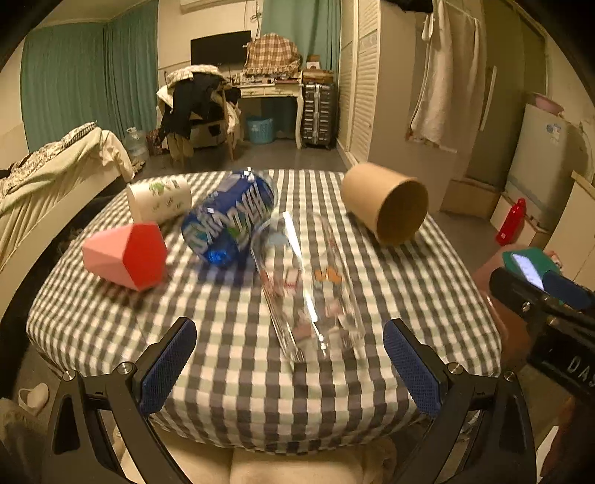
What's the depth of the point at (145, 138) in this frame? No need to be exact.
2135 millimeters
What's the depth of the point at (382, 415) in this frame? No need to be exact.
125 millimeters
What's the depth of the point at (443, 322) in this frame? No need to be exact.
176 millimeters
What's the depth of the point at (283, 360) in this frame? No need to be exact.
156 millimeters
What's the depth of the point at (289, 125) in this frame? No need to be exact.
2332 millimeters
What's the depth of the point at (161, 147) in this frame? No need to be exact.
2263 millimeters
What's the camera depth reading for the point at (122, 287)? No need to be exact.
196 millimeters
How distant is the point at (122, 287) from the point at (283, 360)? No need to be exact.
184 millimeters
